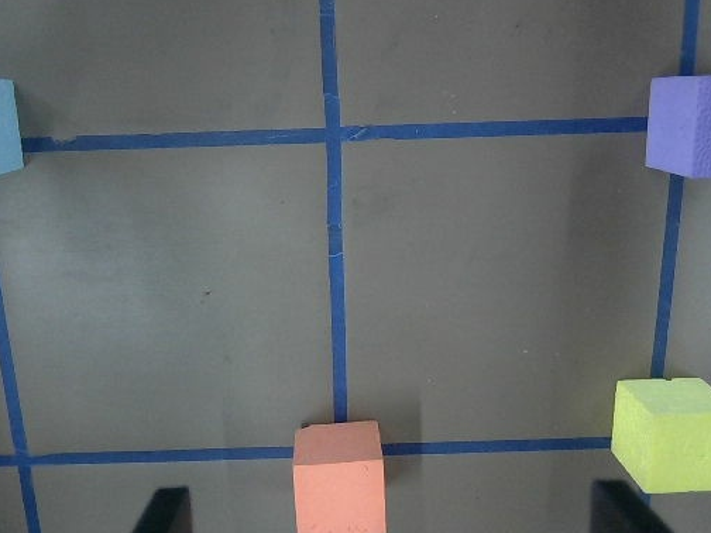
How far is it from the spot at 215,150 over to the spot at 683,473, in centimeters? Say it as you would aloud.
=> thirty-nine centimetres
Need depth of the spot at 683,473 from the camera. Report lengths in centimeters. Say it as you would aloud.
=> forty-five centimetres
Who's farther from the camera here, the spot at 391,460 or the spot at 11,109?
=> the spot at 391,460
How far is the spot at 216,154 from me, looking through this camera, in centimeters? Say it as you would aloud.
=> forty-five centimetres
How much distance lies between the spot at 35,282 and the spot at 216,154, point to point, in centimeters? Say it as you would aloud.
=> sixteen centimetres
